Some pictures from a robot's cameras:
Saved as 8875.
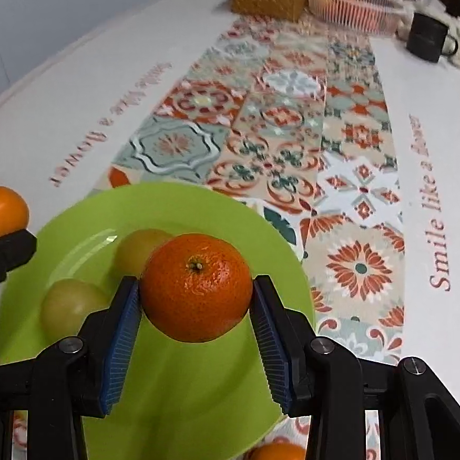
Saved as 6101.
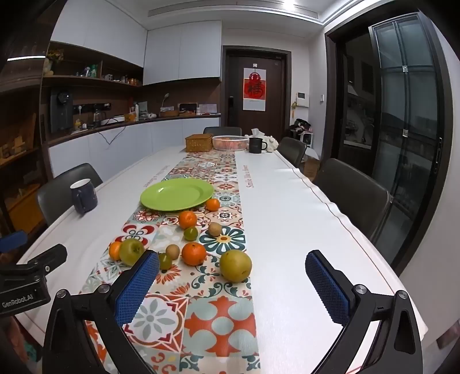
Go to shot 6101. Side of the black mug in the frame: left.
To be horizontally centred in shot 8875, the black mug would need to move left.
